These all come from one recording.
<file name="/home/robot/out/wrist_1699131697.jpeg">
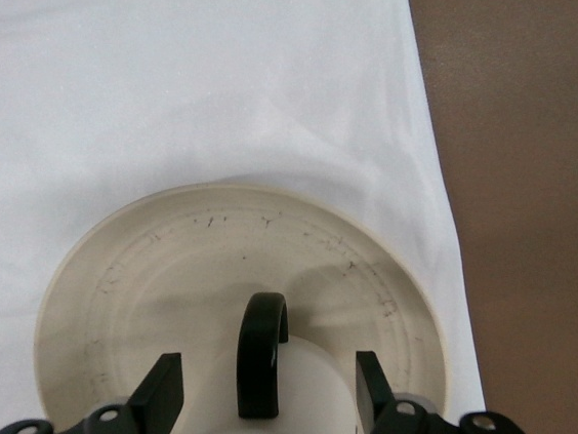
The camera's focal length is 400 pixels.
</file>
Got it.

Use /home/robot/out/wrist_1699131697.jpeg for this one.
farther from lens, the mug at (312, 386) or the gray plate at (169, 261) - The gray plate.
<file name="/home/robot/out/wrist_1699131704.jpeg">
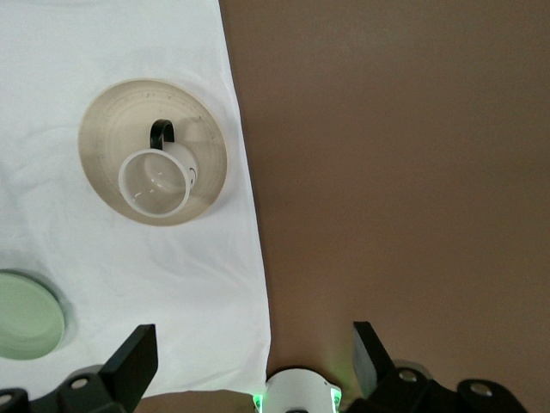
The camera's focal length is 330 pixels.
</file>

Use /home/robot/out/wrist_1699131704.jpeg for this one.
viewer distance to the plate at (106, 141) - 50.7 cm.
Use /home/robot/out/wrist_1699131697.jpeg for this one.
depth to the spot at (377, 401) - 11.7 cm.
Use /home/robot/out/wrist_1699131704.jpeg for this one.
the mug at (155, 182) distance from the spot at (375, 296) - 43.1 cm.
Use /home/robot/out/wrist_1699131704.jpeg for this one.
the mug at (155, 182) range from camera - 53.2 cm.
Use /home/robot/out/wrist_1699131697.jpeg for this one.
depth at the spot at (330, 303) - 21.9 cm.
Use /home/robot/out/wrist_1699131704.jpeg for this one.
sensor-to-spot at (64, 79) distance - 48.5 cm.
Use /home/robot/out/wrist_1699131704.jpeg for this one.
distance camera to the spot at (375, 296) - 60.4 cm.
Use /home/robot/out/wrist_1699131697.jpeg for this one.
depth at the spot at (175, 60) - 20.8 cm.
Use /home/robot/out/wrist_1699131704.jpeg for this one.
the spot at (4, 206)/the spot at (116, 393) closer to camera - The spot at (116, 393).
